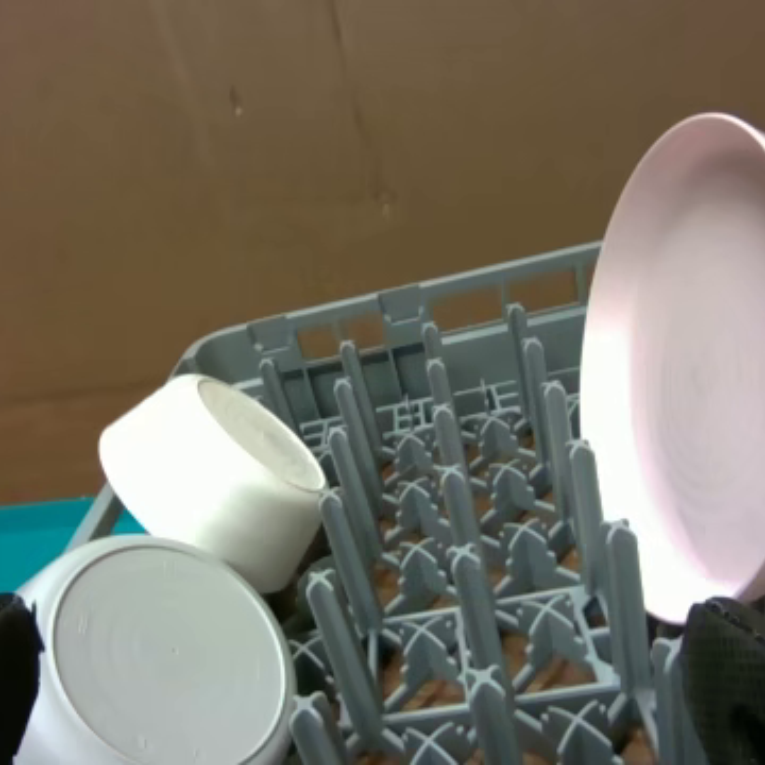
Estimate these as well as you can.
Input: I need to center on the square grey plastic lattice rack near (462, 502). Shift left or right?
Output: Right.
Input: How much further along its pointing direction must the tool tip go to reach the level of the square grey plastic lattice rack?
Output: ~22.0 centimeters.
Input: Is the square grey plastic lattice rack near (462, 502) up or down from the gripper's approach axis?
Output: Down.
